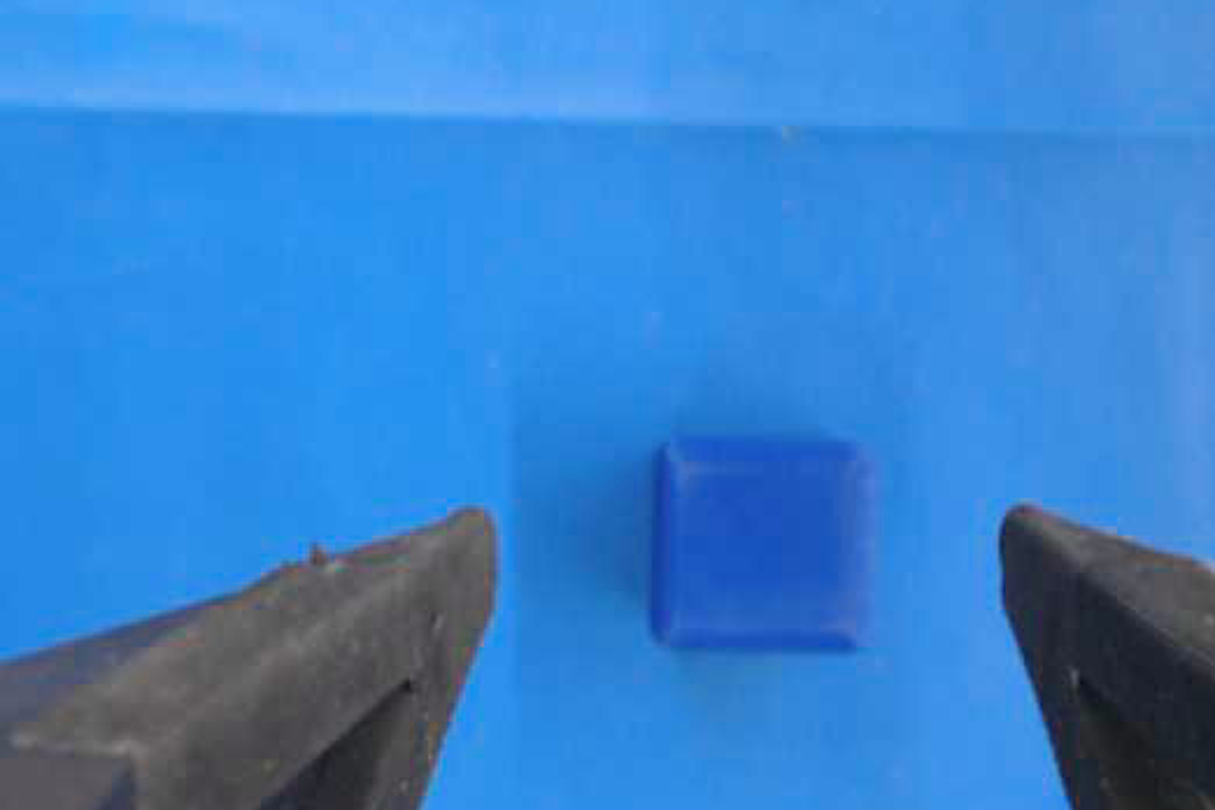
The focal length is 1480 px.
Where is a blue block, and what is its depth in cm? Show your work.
Location: (766, 541)
Edge pixels: (652, 542), (871, 542)
Size in the image = 871 - 652 = 219 px
Physical size ~ 3.9 cm
Distance from the camera = focal length * physical size / size in the image = 1480 * 3.9 / 219 = 26.4 cm
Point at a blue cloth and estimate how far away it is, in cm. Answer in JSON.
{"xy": [1211, 289], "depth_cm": 30.3}
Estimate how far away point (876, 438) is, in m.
0.302
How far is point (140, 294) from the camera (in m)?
0.297
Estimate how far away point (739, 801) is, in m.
0.303
